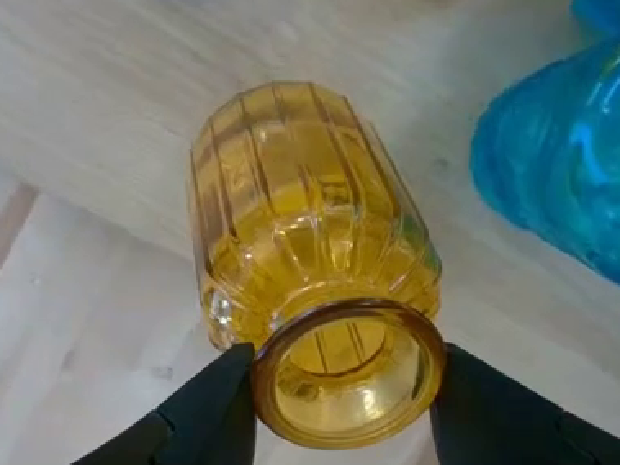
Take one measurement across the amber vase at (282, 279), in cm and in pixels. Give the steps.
True size ≈ 5.1 cm
Endpoints: (205, 313), (421, 218)
Size in the image = √((421 - 205)² + (313 - 218)²) = 236 px
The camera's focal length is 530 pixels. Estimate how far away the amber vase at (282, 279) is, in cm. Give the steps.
Distance from the camera = focal length × true size / size in the image = 530 × 5.1 / 236 = 11.5 cm
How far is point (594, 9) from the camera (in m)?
0.173
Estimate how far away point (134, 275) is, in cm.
24.4
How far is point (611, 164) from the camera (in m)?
0.122
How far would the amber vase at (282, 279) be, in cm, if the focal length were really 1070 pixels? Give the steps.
Distance from the camera = focal length × true size / size in the image = 1070 × 5.1 / 236 = 23.1 cm
